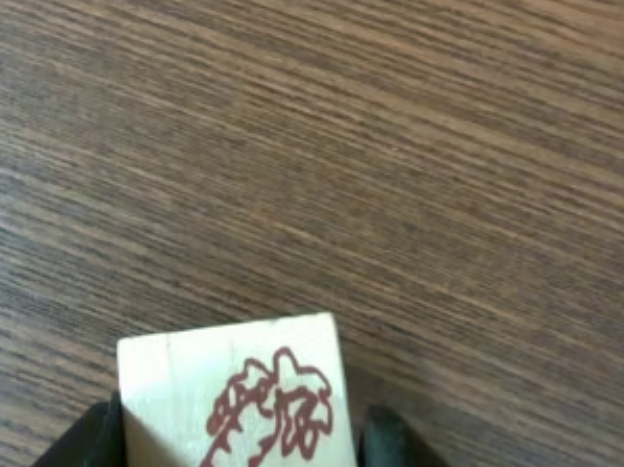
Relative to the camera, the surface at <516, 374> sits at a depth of 5.1 inches.
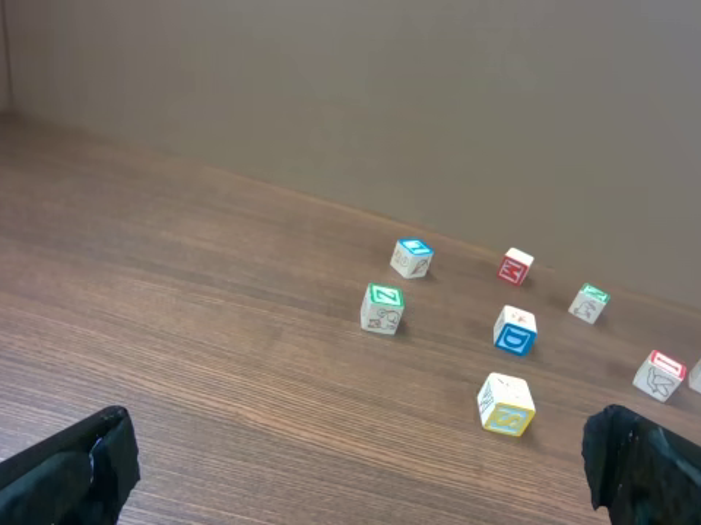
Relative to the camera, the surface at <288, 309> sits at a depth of 16.0 inches.
